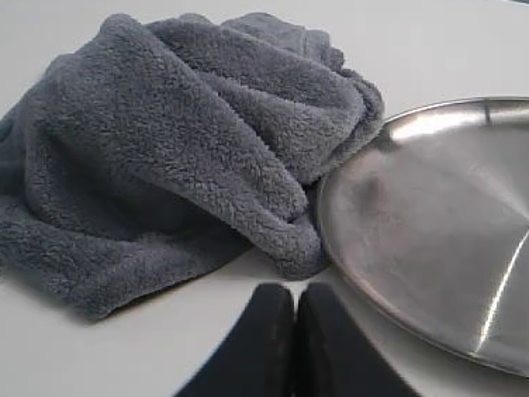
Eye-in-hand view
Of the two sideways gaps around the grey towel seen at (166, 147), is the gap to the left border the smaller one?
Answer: yes
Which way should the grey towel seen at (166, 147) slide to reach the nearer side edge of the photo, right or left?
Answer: left
